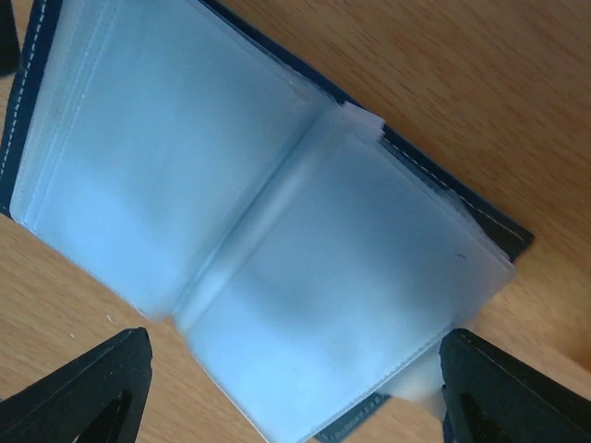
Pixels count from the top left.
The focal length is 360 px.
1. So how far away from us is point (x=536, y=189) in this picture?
It's about 10.1 cm away.
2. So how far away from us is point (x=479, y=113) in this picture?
It's about 9.6 cm away.
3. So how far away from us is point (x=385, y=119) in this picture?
It's about 10.1 cm away.
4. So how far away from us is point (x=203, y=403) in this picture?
It's about 16.3 cm away.
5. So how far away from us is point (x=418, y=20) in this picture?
It's about 9.0 cm away.
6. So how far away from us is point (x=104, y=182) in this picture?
It's about 11.2 cm away.
